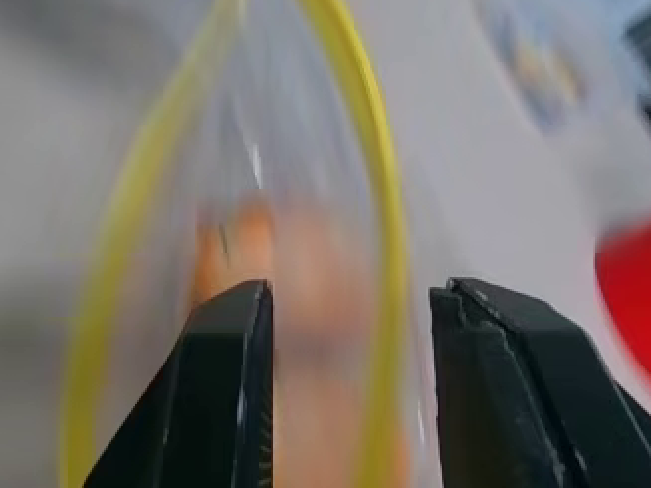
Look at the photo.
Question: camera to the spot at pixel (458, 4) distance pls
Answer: About 48.3 cm.

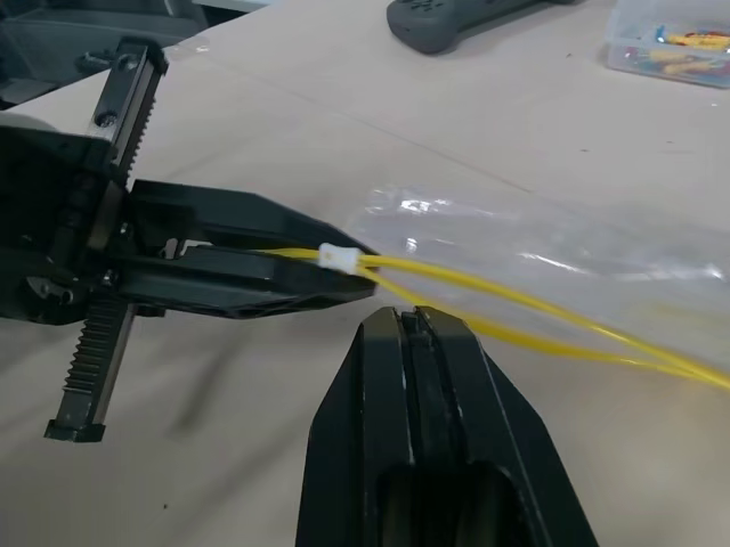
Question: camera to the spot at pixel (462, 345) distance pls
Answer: About 7.3 cm.

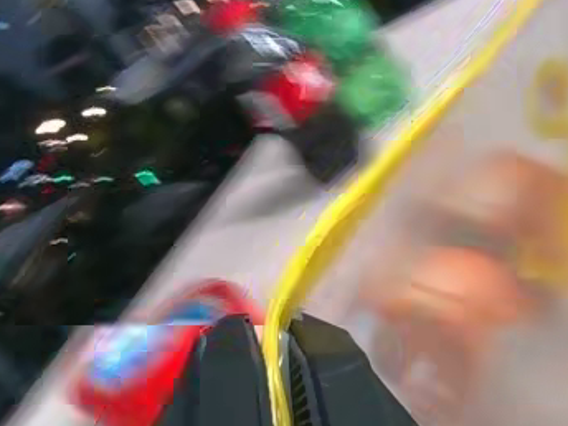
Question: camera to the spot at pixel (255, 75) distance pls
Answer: About 45.2 cm.

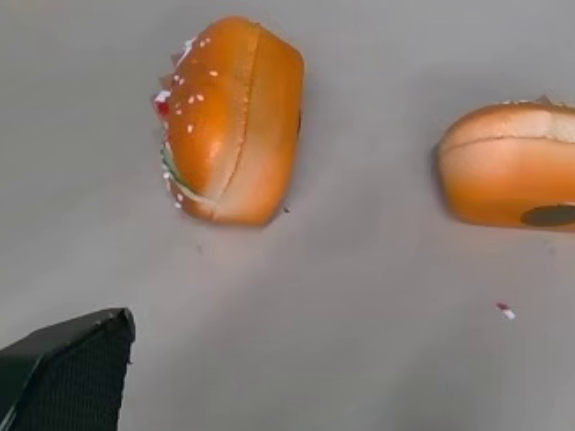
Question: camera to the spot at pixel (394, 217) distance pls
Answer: About 25.7 cm.

